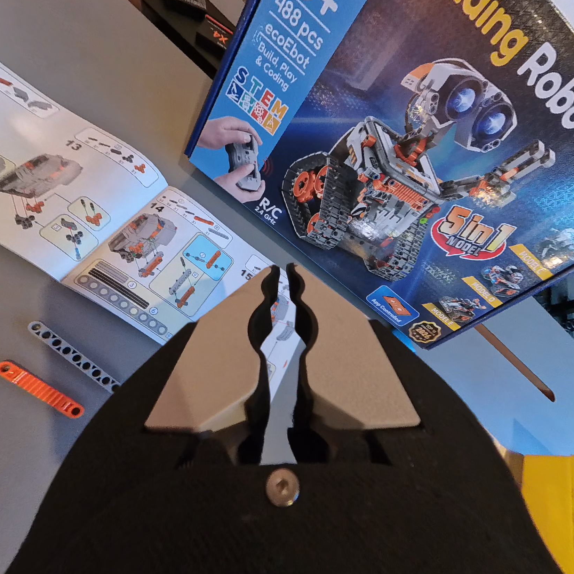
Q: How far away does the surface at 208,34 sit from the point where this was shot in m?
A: 0.350 m
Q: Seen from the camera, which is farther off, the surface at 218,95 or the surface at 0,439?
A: The surface at 218,95
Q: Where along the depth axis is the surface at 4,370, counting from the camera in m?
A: 0.175 m
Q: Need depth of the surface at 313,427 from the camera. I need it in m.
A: 0.077 m
